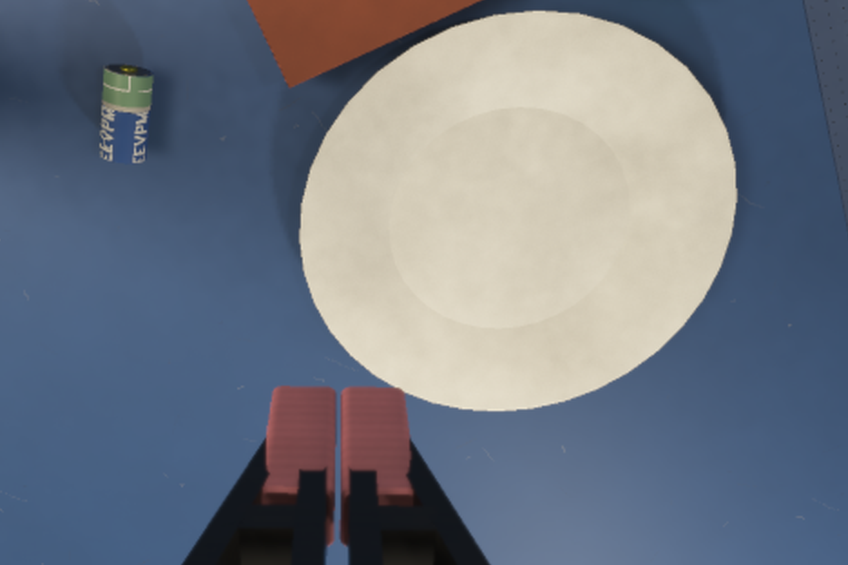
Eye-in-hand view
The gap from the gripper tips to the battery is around 12 inches.
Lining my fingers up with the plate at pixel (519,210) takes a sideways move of 4 inches right.
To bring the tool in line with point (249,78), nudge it left.
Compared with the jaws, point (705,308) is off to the right.
